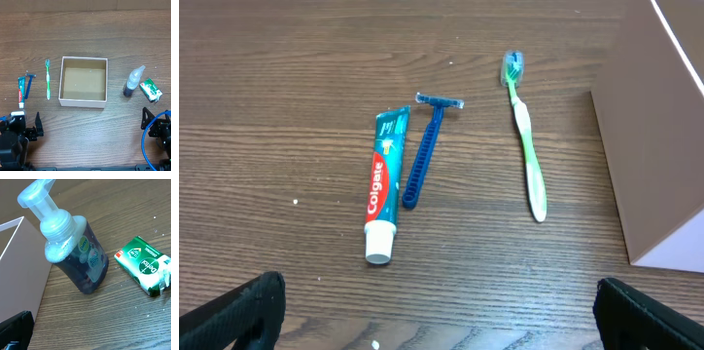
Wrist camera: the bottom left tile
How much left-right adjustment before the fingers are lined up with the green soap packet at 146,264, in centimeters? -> About 5.8 cm right.
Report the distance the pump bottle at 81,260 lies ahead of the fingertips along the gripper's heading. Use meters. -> About 0.120 m, forward only.
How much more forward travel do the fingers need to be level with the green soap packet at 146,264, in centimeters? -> Close to 12.3 cm.
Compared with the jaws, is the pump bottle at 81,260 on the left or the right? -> Going by the photo, left.
